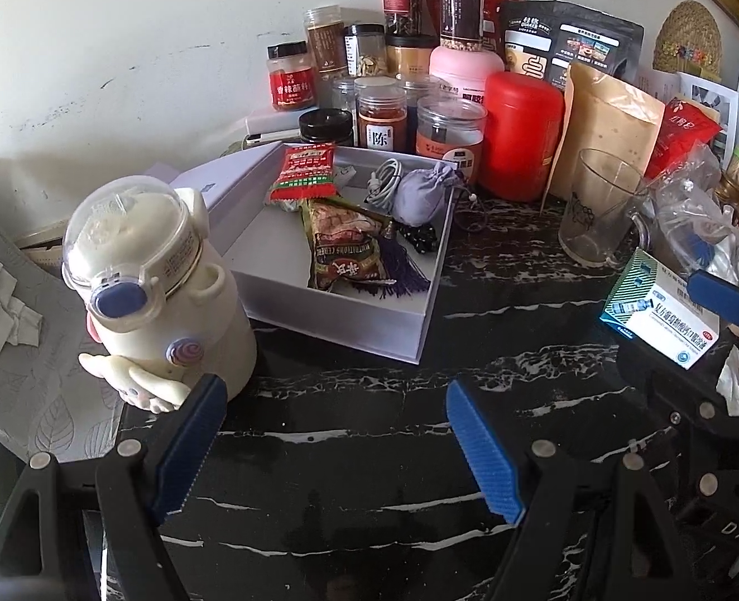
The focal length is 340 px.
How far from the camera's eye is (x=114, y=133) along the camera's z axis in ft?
1.716

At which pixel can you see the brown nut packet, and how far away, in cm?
(349,251), 32.9 cm

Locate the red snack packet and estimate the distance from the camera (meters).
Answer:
(304, 172), 0.348 meters

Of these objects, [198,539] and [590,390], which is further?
[590,390]

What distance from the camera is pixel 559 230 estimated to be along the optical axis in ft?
1.328

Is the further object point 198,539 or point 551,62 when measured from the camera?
point 551,62

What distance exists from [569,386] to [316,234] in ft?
0.941

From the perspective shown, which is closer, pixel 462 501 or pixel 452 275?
pixel 462 501

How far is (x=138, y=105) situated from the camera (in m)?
0.494

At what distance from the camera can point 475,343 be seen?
0.312 metres

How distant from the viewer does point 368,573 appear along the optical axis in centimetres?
18.6

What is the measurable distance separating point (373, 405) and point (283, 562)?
0.483 feet

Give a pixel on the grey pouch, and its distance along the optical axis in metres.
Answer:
[424, 189], 0.346 metres

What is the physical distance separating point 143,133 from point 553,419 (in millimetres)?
831

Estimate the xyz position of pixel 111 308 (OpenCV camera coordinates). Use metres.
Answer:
(-0.130, 0.006, 0.139)

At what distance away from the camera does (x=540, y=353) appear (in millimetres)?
303

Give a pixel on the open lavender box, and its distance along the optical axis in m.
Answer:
(416,323), 0.258 m

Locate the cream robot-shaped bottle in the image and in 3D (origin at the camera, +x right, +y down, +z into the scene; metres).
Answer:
(148, 290), at (-0.111, -0.004, 0.147)

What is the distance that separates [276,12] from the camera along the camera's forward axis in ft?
1.373

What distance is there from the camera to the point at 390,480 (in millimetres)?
234

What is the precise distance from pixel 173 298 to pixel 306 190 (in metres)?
0.201

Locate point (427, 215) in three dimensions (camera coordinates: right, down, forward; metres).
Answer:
(0.061, -0.088, 0.349)
